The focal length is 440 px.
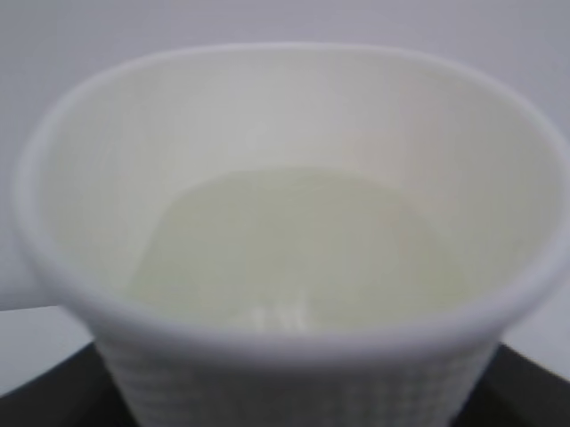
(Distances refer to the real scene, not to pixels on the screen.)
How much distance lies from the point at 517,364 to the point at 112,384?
0.069 m

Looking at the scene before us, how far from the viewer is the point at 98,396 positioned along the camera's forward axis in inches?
2.79

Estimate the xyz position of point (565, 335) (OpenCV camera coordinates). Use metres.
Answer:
(0.169, 0.083, 0.267)

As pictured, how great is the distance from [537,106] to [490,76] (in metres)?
0.041

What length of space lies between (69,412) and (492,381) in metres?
0.065

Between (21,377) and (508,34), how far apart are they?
0.339 m

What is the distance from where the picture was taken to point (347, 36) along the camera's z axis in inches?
9.51

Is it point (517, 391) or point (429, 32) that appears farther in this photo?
point (429, 32)

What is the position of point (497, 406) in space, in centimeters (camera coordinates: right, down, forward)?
(3.4, 3.3, 7.0)

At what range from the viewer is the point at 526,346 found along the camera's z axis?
26.0 cm

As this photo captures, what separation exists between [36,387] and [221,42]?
20.3 centimetres

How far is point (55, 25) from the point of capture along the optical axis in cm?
22.2

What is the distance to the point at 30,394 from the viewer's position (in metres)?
0.068

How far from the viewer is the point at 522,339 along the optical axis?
265mm

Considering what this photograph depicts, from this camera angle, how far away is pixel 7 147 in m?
0.254

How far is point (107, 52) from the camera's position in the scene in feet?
0.760

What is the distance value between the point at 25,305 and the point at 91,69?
0.187 meters

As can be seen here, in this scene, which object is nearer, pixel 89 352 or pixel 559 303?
pixel 89 352

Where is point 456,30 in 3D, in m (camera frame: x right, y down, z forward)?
(0.095, -0.093, 0.245)

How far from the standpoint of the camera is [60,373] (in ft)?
0.240

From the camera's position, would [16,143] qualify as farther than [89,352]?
Yes
